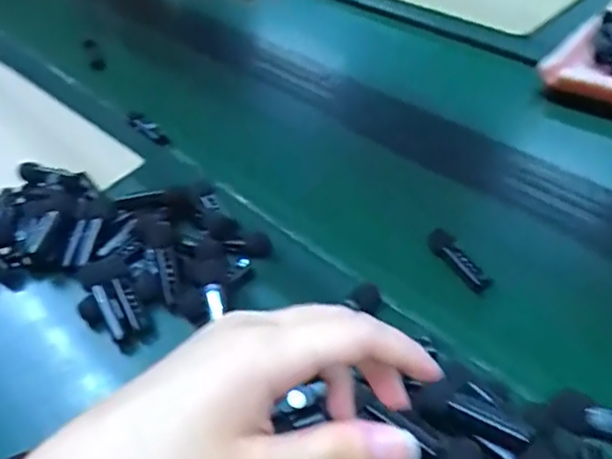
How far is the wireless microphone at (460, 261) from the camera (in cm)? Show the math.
Edge pixels: (430, 232), (486, 289)
Physical size across the view ≈ 6.4 cm
Apparent size = √((486 − 430)² + (289 − 232)²) = 80 px
Focal length ≈ 540 px
Distance from the camera = focal length × physical size / apparent size = 540 × 6.4 / 80 = 43.2 cm
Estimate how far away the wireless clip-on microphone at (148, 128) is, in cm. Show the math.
Edge pixels: (128, 113), (169, 143)
Physical size across the view ≈ 5.6 cm
Apparent size = √((169 − 128)² + (143 − 113)²) = 51 px
Distance from the camera = focal length × physical size / apparent size = 540 × 5.6 / 51 = 59.3 cm
